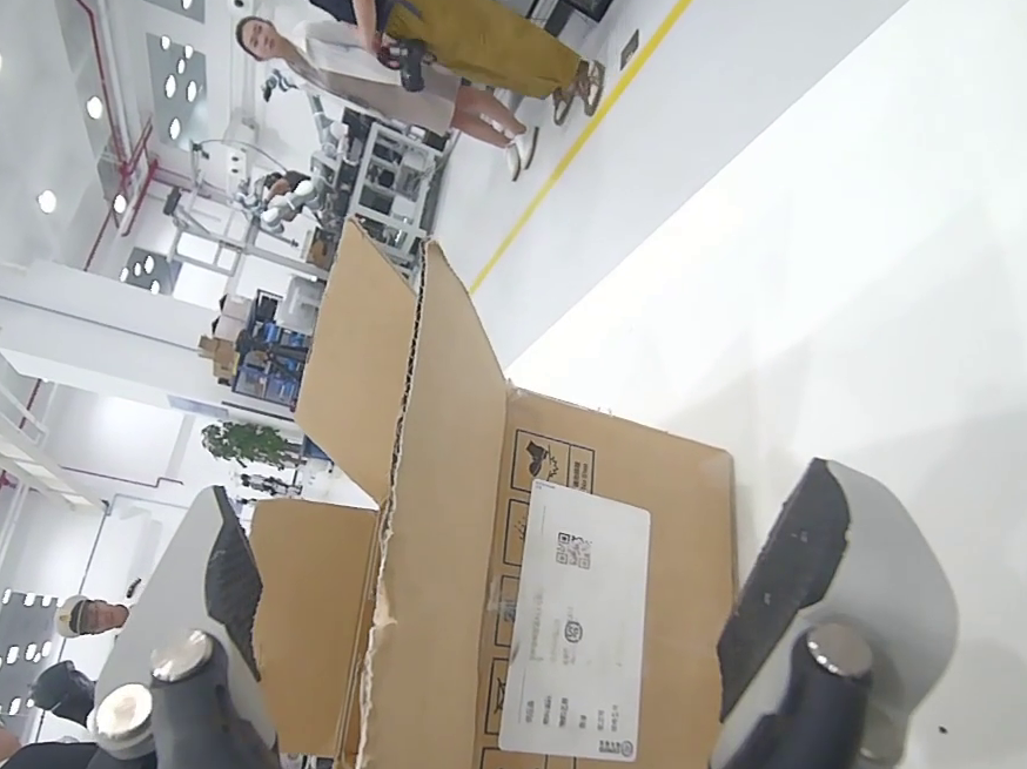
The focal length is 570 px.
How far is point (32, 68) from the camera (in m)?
4.61
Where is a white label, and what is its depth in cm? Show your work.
Location: (581, 604)
Opposite edges: (566, 755), (592, 496)
Apparent size = sqrt((592 - 566)**2 + (755 - 496)**2) = 260 px
Real size ~ 12.3 cm
Distance = focal length * real size / apparent size = 570 * 12.3 / 260 = 27.0 cm
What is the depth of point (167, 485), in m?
6.31
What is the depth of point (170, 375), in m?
5.01
